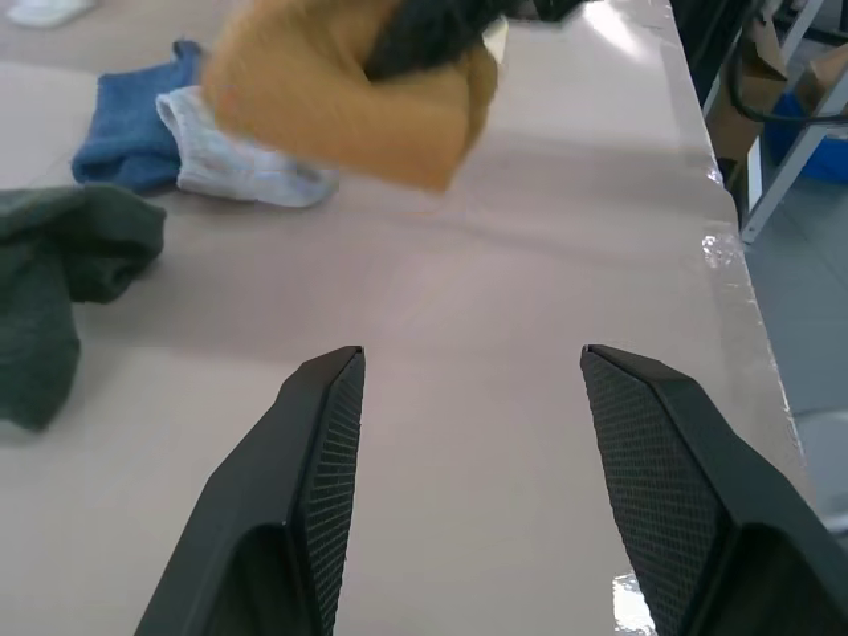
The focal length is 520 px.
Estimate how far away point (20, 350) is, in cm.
18.5
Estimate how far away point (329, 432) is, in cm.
7.2
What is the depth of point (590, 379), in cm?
10.0
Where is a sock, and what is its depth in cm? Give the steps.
Position in the image: (225, 166)
Opposite edges: (163, 122), (302, 207)
Size in pixels = √((302 - 163)² + (207 - 122)²) = 163 px
Actual size ≈ 9.2 cm
Distance from the camera = focal length · actual size / size in pixels = 520 · 9.2 / 163 = 29.3 cm
